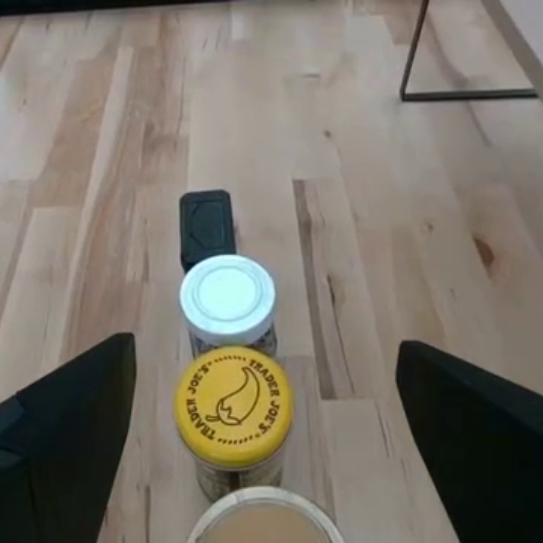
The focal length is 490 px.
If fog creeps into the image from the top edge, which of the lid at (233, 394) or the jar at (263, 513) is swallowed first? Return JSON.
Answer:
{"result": "the lid"}
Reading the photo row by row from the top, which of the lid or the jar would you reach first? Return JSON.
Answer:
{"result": "the lid"}
